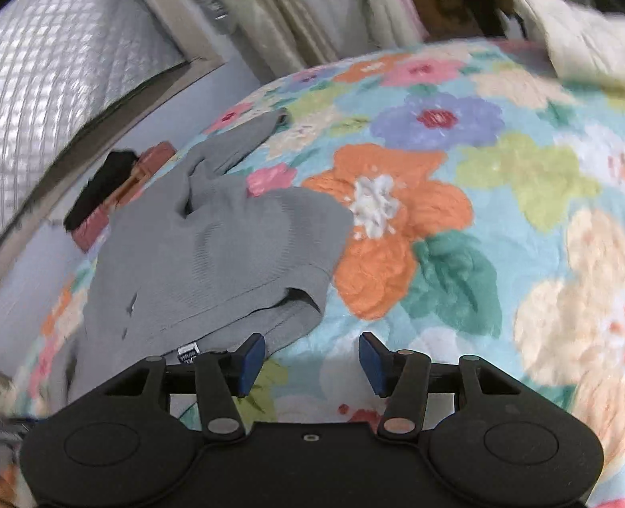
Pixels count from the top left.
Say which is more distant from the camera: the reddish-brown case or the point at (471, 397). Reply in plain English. The reddish-brown case is the more distant one.
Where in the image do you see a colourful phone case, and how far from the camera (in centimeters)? This photo doesn't show any colourful phone case.
